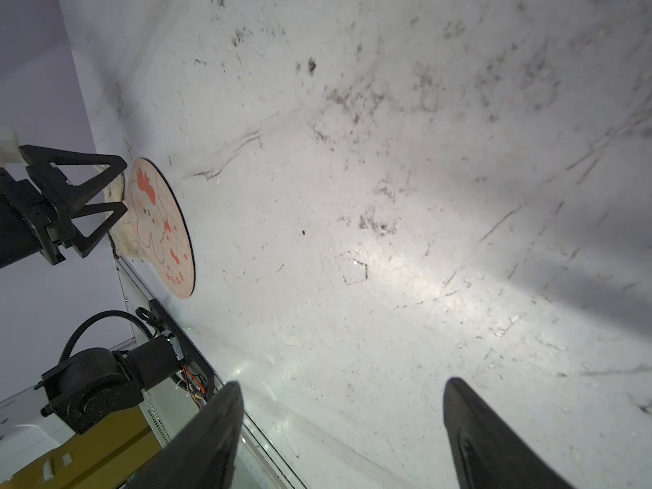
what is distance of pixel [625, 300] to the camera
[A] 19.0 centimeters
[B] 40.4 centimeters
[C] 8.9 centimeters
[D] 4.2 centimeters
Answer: C
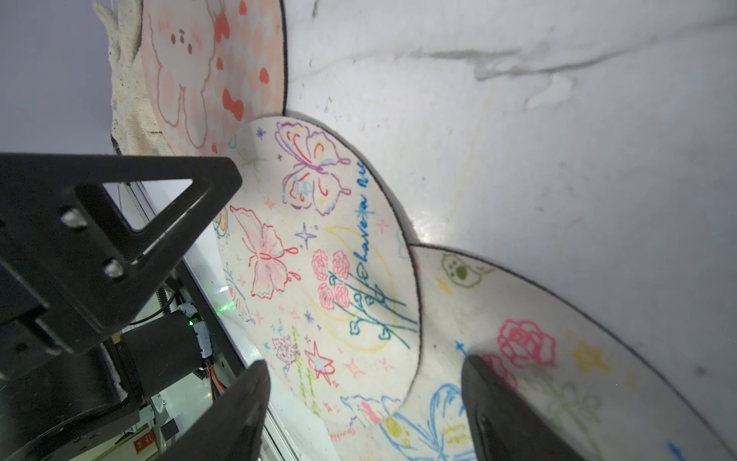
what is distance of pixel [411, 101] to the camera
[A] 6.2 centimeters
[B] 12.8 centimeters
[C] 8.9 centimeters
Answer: C
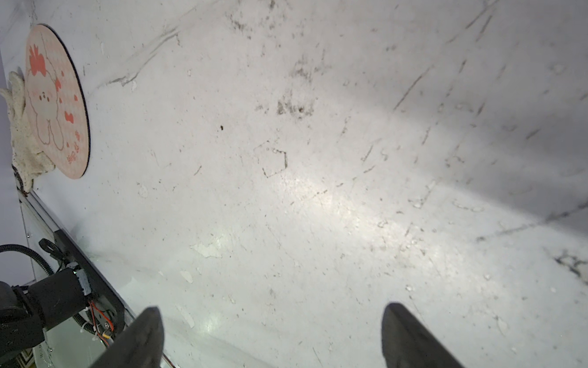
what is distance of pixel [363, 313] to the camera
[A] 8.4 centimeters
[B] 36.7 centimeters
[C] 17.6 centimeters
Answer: C
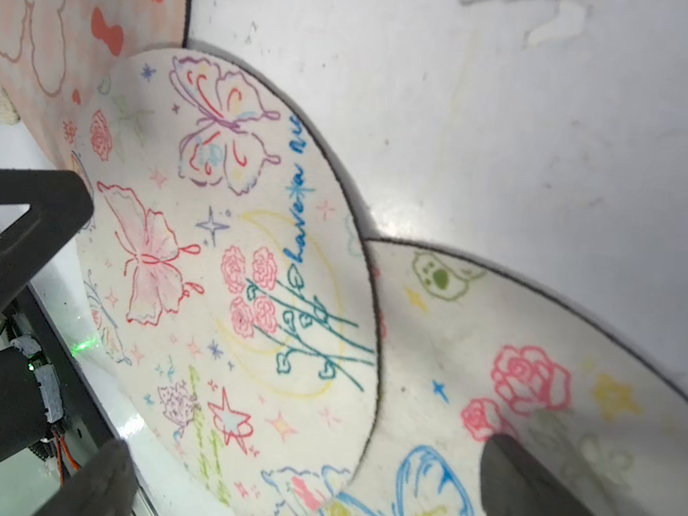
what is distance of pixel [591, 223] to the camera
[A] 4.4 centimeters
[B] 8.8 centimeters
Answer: B
